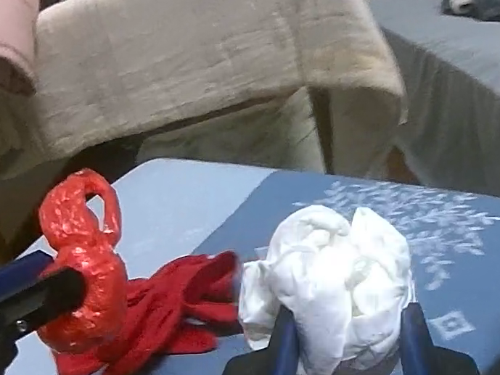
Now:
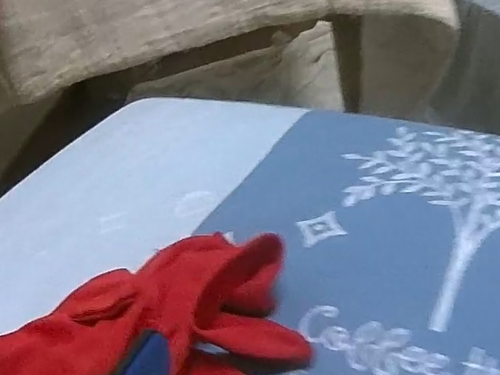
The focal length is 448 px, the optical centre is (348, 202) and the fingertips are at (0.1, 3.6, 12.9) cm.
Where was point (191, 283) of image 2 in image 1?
[182, 282]
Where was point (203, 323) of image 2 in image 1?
[190, 305]
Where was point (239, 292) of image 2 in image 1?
[213, 287]
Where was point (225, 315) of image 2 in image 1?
[204, 301]
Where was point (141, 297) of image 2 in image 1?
[151, 292]
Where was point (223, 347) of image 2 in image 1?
[202, 320]
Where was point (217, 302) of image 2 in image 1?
[198, 293]
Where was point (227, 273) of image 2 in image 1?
[203, 275]
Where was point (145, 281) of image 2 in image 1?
[155, 282]
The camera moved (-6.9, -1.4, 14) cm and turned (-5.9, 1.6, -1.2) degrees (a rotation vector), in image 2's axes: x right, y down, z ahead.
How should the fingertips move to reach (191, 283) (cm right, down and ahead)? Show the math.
In image 1: (182, 282)
Lens distortion: significant, but it mostly cancels in the depth
Corrected for the turn = (182, 282) rotated by (5.9, -1.6, 1.2) degrees = (169, 232)
Shift in y = 232 − 283 = -51 px
Pixels from centre = 232 − 202 = 30 px
Depth = (focal length × move down − pixels from centre × move ahead) ÷ shift = (448 × (-1.4) − 30 × 14) ÷ (-51) = (-627.2 − 420) ÷ (-51) = -1047.2 ÷ (-51) = 20.5 cm
Right of the camera ≈ -7.6 cm
Down from the camera ≈ 3.9 cm
Offset = (right, down, depth) − fingertips = (-7.6, 3.9, 20.5) − (0.1, 3.6, 12.9) = (-7.7, 0.3, 7.6) cm
Would the fingertips close on that exact spot? no
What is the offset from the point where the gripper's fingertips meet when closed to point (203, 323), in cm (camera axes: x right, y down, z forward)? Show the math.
In image 1: (190, 305)
Lens distortion: significant, but it mostly cancels in the depth
Corrected for the turn = (190, 305) rotated by (5.9, -1.6, 1.2) degrees = (177, 255)
Shift in y = 255 − 323 = -68 px
Pixels from centre = 255 − 202 = 53 px
Depth = (focal length × move down − pixels from centre × move ahead) ÷ shift = (448 × (-1.4) − 53 × 14) ÷ (-68) = (-627.2 − 742) ÷ (-68) = -1369.2 ÷ (-68) = 20.1 cm
Right of the camera ≈ -7.0 cm
Down from the camera ≈ 5.8 cm
Offset = (right, down, depth) − fingertips = (-7.0, 5.8, 20.1) − (0.1, 3.6, 12.9) = (-7.1, 2.2, 7.2) cm
Would the fingertips close on that exact spot? no
